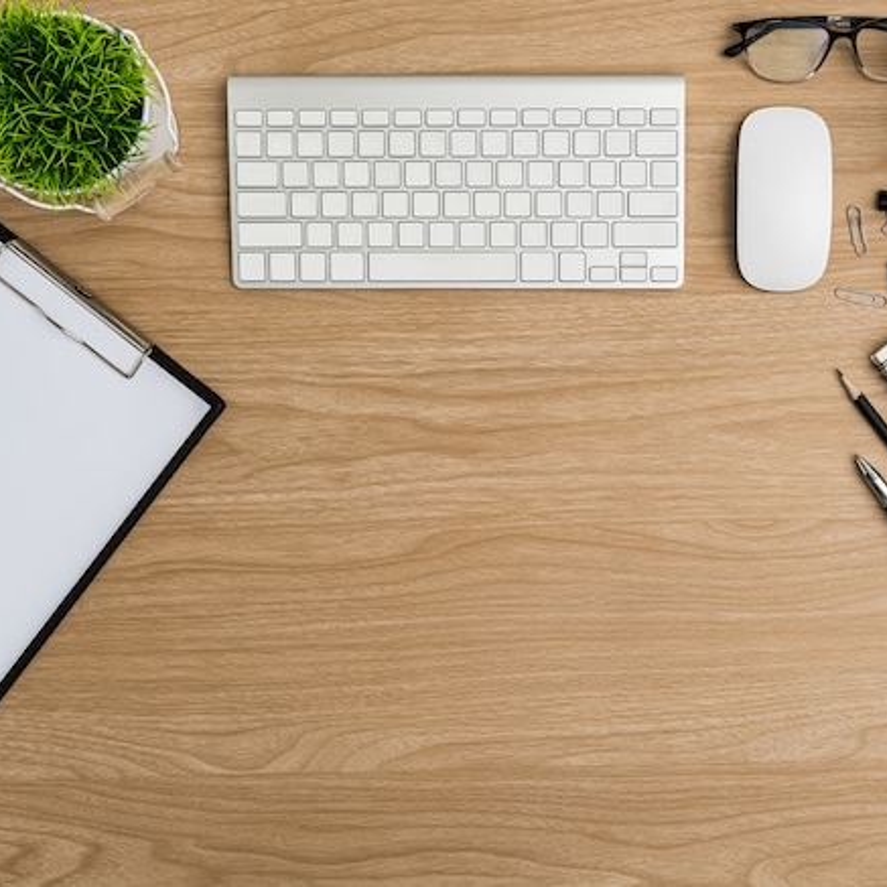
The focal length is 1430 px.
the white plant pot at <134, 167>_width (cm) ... 10.8
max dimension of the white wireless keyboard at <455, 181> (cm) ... 27.8
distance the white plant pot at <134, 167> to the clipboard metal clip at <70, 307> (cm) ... 9.6
